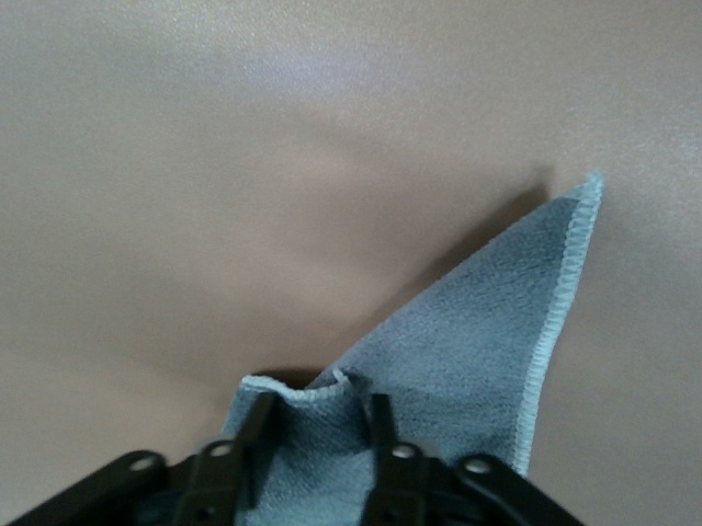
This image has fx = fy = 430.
Measure how far the surface at column 292, row 164 and the surface at column 344, row 206 are from each other. Give it in cm.
Answer: 2.4 cm.
What distance is the surface at column 200, row 495 from the camera at in cm?
Answer: 9.3 cm.
i need the depth for the towel at column 483, row 329
Give it in cm.
Answer: 14.5 cm.
